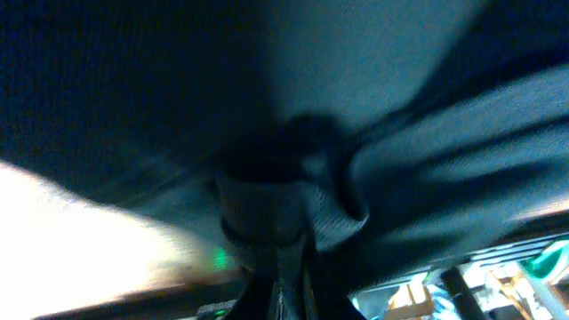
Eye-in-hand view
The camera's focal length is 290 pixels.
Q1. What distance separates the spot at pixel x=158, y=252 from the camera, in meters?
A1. 0.243 meters.

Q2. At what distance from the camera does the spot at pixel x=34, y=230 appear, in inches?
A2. 7.8 inches.

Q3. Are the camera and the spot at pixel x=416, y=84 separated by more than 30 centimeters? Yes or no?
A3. No.

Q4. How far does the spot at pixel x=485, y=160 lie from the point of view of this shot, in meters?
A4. 0.207 meters.

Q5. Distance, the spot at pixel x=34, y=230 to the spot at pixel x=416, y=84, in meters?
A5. 0.264 meters.

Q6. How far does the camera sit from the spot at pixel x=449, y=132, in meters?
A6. 0.183 meters.

